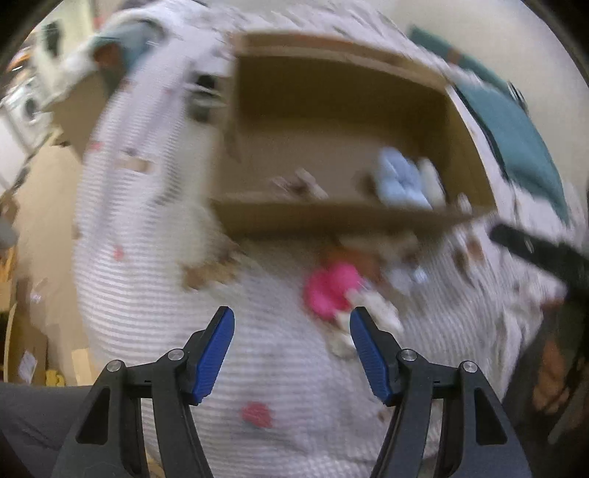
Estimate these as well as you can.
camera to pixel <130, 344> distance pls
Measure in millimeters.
About 158mm from the camera.
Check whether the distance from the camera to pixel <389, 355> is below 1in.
no
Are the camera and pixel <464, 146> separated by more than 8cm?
yes
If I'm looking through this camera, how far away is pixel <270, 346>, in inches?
Depth: 6.5in.
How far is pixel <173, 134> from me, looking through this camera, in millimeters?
The camera is 270mm from pixel <173, 134>.
